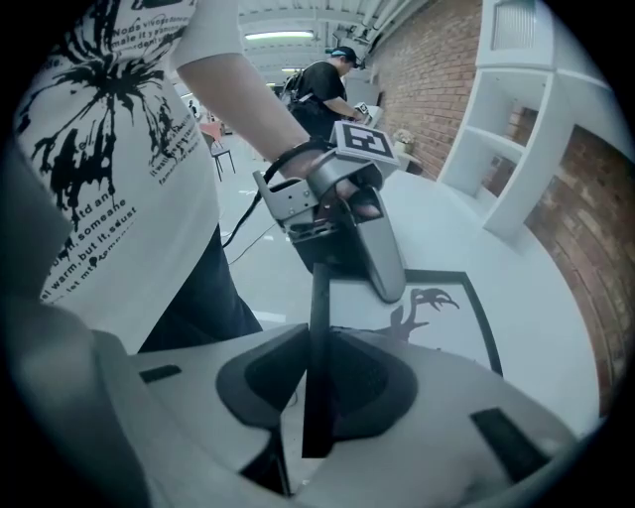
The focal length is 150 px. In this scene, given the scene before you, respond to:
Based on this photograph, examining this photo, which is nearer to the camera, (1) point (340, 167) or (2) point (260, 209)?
(1) point (340, 167)

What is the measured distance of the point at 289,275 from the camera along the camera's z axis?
1029 millimetres

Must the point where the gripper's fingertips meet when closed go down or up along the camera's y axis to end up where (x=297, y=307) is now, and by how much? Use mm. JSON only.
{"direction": "down", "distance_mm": 307}

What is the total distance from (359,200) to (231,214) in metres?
1.561

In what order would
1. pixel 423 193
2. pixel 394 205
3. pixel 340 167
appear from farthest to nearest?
pixel 423 193 → pixel 394 205 → pixel 340 167

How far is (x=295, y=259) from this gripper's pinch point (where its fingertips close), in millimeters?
1021

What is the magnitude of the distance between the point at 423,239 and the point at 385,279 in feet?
0.570

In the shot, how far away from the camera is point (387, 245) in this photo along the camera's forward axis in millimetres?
113

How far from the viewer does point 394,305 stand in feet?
0.409

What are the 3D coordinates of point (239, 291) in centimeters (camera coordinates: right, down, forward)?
(-51.3, 27.9, 91.5)

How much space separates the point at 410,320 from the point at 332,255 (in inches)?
4.12

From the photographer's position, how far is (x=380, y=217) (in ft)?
0.370

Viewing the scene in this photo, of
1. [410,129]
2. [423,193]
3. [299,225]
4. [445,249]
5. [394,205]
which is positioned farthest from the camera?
[410,129]

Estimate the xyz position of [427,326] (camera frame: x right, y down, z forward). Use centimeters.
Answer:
(11.4, 8.0, 12.4)

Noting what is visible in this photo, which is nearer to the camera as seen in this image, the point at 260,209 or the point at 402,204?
the point at 402,204

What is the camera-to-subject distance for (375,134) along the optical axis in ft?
0.416

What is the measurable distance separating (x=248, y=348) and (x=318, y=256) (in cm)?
11.1

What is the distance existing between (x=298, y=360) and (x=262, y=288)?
939 millimetres

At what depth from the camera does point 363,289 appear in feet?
0.427

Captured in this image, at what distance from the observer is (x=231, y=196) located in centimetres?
156.3

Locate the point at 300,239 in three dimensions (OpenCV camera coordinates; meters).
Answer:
(-0.017, -0.010, 0.157)

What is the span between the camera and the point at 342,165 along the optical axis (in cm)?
11.2

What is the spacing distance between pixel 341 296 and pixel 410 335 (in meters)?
0.081

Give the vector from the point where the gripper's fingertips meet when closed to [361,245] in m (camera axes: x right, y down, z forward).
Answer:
(0.043, -0.056, 0.010)

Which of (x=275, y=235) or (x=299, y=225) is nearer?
(x=299, y=225)

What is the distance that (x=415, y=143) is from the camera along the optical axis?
0.979 metres

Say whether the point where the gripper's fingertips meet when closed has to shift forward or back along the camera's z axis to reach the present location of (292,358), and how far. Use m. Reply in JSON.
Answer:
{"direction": "back", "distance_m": 0.021}
